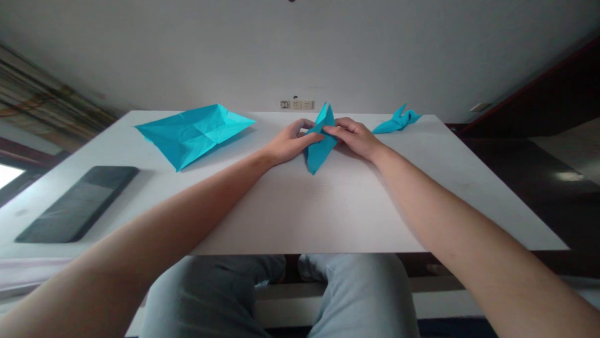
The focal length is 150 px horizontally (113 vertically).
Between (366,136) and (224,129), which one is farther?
(224,129)

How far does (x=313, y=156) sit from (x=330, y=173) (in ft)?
0.188

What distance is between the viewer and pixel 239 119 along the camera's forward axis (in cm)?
36.3

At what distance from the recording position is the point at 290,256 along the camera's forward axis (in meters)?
0.692

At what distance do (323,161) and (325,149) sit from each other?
0.032 meters

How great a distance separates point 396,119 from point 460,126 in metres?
1.561

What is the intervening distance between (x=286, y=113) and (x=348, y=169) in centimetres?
31.6

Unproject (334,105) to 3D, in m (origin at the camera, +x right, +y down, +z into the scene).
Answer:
(0.269, -0.650, 1.181)

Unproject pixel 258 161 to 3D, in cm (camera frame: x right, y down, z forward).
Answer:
(-7.0, -1.6, 26.0)

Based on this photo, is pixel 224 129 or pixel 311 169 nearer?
pixel 311 169

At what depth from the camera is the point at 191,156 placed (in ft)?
1.082

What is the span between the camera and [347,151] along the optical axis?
13.21 inches

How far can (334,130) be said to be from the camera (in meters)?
0.286

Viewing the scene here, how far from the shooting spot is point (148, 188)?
0.283m

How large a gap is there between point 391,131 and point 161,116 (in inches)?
23.14

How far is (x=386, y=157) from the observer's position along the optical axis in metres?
0.270

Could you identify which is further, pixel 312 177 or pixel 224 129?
pixel 224 129

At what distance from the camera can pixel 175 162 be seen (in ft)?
1.040

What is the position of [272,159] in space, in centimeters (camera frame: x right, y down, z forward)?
(-4.8, -2.3, 27.4)

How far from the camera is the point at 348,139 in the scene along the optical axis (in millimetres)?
282

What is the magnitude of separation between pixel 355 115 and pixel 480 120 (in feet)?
3.368
